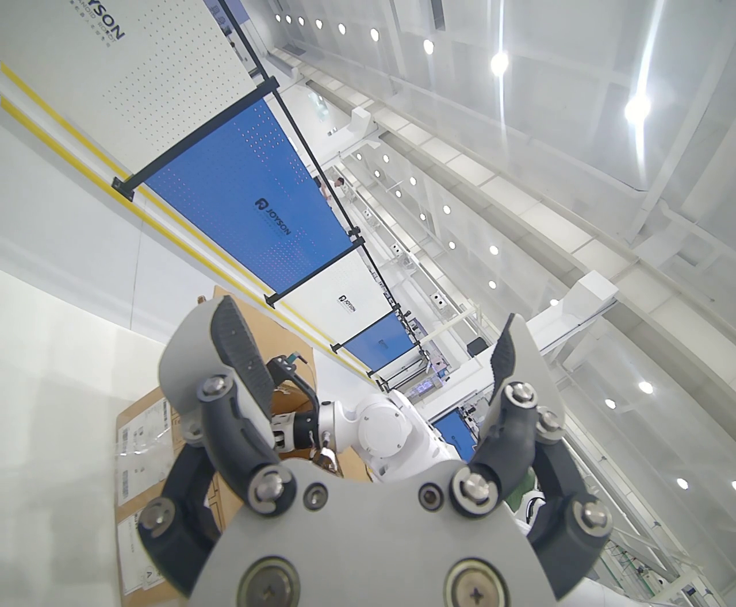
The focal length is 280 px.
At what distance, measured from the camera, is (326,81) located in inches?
292.51

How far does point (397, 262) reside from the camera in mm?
7242

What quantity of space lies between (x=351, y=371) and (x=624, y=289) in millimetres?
4047

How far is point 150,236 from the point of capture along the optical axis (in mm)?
1661

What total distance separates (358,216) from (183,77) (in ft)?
19.710

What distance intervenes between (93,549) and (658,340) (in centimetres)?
592.7

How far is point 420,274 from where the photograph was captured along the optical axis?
24.182ft

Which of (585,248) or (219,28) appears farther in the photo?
(585,248)

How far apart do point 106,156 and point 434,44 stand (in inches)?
218.10

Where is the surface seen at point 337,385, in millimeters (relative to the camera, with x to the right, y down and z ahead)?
(-440, 1000, 3334)

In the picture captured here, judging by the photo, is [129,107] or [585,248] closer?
[129,107]

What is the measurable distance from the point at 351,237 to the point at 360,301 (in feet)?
3.115

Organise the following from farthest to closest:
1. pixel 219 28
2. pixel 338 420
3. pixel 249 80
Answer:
1. pixel 249 80
2. pixel 219 28
3. pixel 338 420

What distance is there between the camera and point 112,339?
16.73 inches

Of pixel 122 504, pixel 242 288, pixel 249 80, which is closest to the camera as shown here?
pixel 122 504

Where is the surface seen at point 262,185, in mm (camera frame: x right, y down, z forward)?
(-839, -891, 2039)

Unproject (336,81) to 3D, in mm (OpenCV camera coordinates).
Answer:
(-1049, -6207, 7423)

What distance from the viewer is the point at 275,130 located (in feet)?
5.964

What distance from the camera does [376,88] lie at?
266.90 inches

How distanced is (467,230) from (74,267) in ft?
22.103

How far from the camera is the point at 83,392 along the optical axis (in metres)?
0.343

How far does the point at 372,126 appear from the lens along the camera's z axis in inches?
285.99

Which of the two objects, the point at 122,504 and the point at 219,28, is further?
the point at 219,28
